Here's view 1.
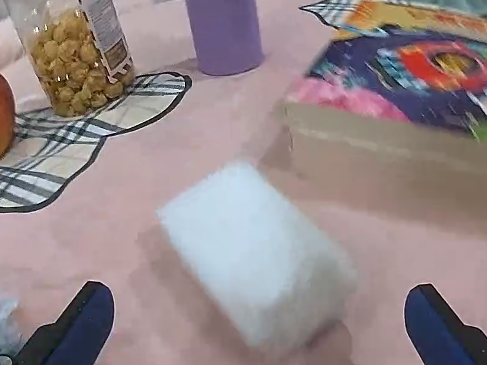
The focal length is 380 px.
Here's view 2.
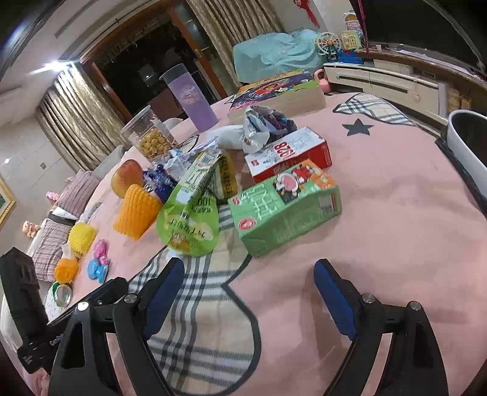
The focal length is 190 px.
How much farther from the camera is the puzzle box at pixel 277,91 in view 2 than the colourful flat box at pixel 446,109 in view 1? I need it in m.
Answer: 0.120 m
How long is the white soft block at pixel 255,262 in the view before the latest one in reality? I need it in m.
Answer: 0.079 m
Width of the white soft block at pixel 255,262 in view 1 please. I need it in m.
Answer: 0.048 m
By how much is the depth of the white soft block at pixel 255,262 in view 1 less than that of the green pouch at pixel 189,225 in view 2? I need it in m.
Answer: 0.047 m
